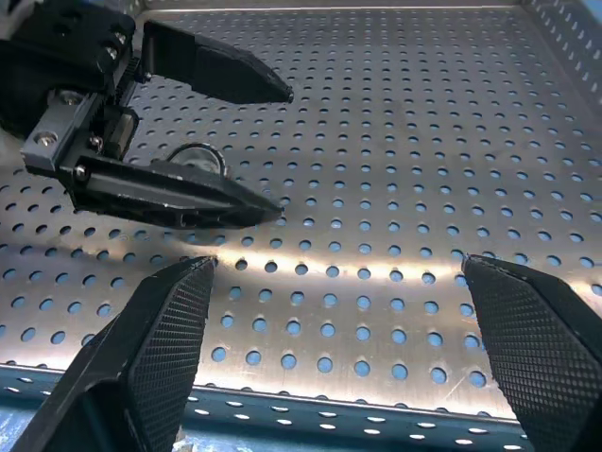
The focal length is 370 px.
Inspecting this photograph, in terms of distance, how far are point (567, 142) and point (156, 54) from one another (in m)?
0.271

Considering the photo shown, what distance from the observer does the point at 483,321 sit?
9.7 cm

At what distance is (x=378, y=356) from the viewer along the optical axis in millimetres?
170

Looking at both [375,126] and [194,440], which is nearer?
[194,440]

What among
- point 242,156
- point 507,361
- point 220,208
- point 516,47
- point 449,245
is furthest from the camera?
point 516,47

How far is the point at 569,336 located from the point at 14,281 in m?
0.243

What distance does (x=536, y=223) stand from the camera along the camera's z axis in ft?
0.710

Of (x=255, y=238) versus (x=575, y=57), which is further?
(x=575, y=57)

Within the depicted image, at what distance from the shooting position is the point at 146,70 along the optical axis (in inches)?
7.04

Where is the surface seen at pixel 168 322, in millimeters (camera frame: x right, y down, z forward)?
(-26, 19, 72)

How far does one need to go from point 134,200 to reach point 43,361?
3.81 inches

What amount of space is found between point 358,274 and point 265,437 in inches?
3.53

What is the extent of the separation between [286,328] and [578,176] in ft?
0.705

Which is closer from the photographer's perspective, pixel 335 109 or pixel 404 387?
pixel 404 387

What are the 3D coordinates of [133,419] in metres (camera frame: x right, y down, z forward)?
(-0.028, 0.032, 0.061)

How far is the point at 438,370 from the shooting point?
6.55 inches

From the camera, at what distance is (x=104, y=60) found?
0.133 m

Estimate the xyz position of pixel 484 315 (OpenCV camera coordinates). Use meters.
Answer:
(0.047, 0.023, 0.096)

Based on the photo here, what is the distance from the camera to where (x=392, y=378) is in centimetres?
16.4

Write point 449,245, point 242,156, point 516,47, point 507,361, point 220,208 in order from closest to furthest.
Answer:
point 507,361 → point 220,208 → point 449,245 → point 242,156 → point 516,47

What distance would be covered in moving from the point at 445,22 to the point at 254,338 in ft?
1.267

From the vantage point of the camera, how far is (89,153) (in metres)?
0.132

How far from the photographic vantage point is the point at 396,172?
0.245 m
